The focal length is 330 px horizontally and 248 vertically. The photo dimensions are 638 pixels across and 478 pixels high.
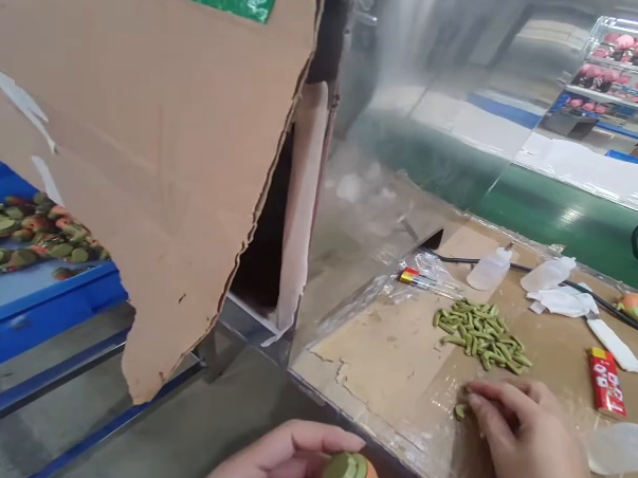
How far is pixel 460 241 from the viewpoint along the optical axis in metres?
0.50

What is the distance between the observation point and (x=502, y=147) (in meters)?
0.86

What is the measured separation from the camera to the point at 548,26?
1.332ft

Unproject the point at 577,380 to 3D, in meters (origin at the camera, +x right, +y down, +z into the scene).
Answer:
(0.277, 0.204, 0.341)

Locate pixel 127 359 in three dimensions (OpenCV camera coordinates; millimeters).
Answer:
(-420, 353, 913)

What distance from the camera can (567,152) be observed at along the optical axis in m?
0.87

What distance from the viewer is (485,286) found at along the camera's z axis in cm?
42.6

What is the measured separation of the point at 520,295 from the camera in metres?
0.43

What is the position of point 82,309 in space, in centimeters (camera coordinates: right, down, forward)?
(-32.4, 12.5, 56.5)

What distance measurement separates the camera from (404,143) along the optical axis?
526mm

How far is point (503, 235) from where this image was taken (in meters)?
0.52

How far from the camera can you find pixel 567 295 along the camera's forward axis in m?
0.41
